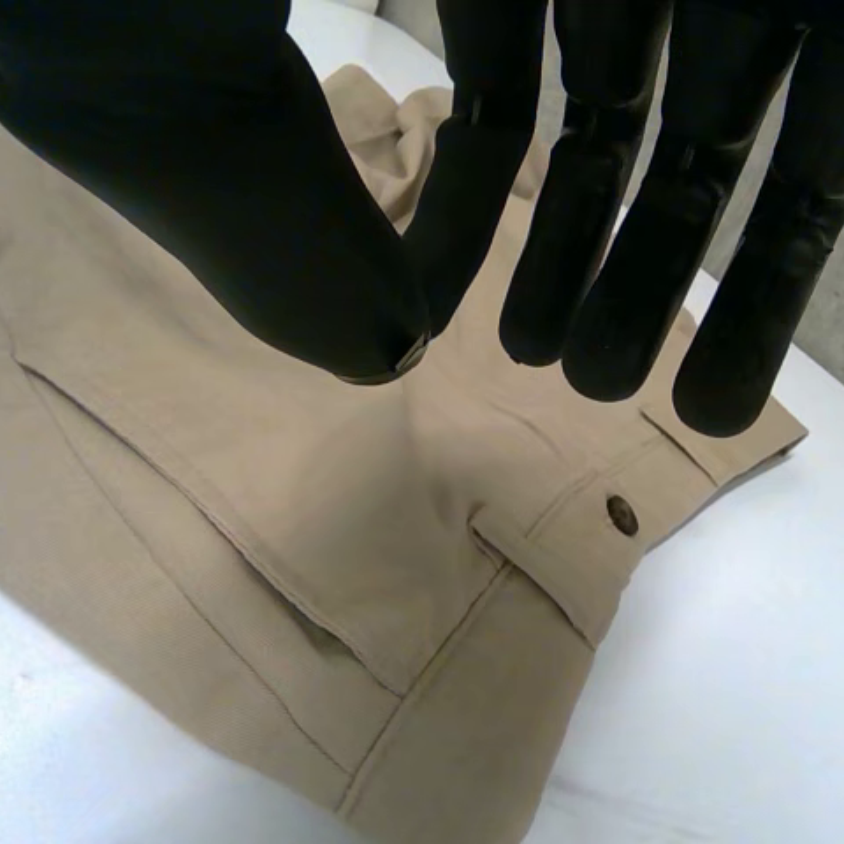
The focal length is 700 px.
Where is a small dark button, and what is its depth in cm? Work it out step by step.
Location: (619, 514)
Opposite edges: (612, 494), (632, 535)
Apparent span = √((632 - 612)² + (535 - 494)²) = 46 px
True span ≈ 2.1 cm
Depth = focal length × true span / apparent span = 700 × 2.1 / 46 = 32.0 cm
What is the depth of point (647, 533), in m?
0.311
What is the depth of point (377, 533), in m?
0.241
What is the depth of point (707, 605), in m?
0.298
